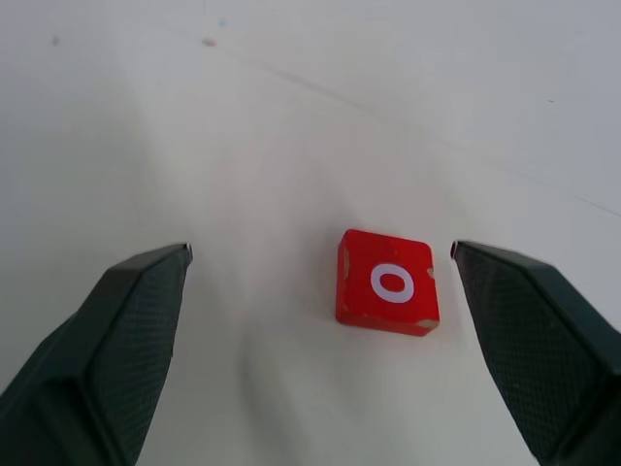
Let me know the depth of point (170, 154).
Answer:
Point (170, 154) appears at a camera distance of 150 mm.
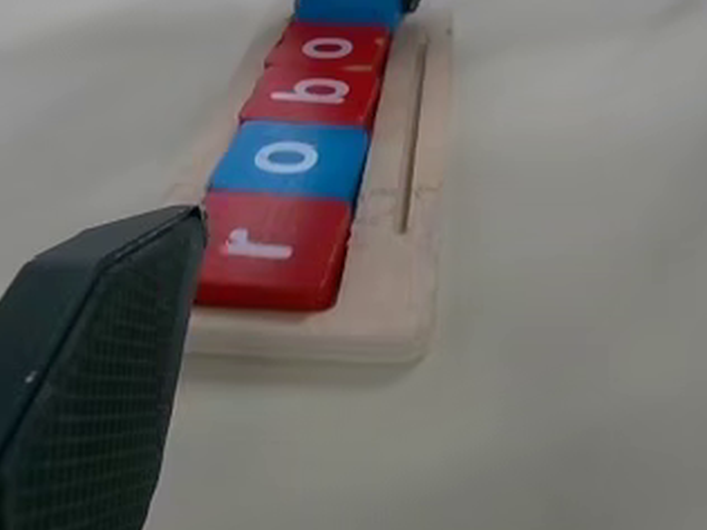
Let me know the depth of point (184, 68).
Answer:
Point (184, 68) appears at a camera distance of 271 mm.
